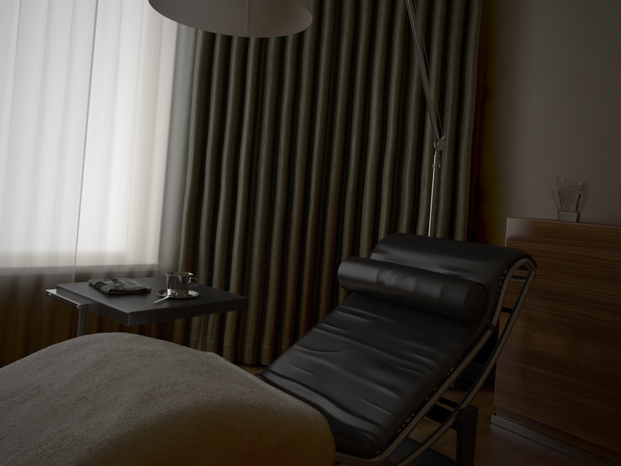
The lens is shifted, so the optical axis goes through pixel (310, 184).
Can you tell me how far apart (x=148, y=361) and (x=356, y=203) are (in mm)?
1776

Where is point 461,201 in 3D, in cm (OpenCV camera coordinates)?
(77, 8, 274)

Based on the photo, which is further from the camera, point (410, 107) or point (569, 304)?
point (410, 107)

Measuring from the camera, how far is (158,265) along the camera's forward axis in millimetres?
2866

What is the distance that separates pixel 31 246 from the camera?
247cm

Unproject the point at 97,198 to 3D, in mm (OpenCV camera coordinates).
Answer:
(-1069, 67, 2685)

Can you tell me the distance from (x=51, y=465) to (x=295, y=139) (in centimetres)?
217

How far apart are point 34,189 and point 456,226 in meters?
2.05

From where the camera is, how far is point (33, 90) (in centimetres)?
248

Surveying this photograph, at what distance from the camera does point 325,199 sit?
2896mm

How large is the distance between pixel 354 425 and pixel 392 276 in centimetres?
52

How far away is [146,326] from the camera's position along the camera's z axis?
289 cm

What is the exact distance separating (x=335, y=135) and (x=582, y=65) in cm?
124

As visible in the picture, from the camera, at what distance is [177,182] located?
2.95m

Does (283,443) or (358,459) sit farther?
(358,459)

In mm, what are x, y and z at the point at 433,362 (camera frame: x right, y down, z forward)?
(357, 516, 1555)

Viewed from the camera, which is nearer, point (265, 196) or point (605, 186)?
point (605, 186)

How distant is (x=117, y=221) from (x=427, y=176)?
1608mm

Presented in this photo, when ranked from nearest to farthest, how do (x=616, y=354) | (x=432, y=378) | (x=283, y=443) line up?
(x=283, y=443) < (x=432, y=378) < (x=616, y=354)

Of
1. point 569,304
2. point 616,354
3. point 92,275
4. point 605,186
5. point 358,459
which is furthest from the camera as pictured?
point 92,275

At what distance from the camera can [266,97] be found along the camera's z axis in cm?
284

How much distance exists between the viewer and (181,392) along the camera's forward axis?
1073 millimetres

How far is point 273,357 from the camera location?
281cm
